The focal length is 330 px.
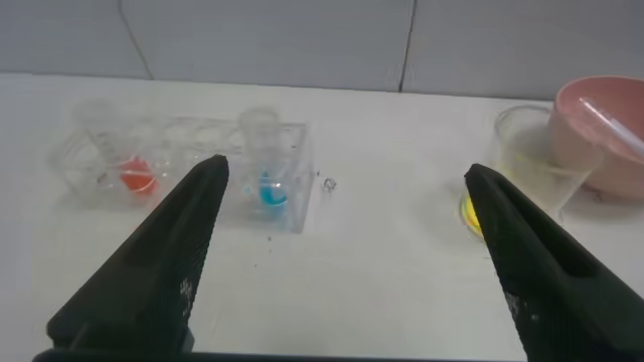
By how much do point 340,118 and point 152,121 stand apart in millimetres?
272

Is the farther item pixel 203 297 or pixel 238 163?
pixel 238 163

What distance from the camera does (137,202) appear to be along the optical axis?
1.173 ft

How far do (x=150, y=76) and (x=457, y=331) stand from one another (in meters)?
0.556

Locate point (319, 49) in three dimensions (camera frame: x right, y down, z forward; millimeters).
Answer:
(0, -188, 454)

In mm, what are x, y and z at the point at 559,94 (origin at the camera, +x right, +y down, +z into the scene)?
(257, -97, 346)

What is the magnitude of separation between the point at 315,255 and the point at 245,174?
13.5cm

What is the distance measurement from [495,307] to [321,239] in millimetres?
161

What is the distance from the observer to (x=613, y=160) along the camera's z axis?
0.287 m

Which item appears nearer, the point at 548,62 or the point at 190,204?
the point at 190,204

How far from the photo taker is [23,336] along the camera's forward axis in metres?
0.279

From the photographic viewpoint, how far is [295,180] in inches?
14.44

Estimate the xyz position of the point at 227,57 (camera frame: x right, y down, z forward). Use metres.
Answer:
(-0.137, -0.189, 0.485)

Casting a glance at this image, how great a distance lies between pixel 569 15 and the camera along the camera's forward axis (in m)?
0.375

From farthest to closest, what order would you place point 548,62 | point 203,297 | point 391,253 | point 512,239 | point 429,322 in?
point 548,62, point 391,253, point 203,297, point 429,322, point 512,239

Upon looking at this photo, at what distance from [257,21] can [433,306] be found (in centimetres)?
40.4

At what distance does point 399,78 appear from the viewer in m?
0.467

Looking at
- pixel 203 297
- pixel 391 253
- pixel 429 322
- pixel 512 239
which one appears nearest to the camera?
pixel 512 239

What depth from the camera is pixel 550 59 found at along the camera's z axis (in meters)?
0.414

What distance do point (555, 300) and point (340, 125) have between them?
38.0 centimetres

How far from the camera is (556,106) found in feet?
1.093

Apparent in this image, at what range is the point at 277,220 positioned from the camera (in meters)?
0.337

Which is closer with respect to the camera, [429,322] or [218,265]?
[429,322]
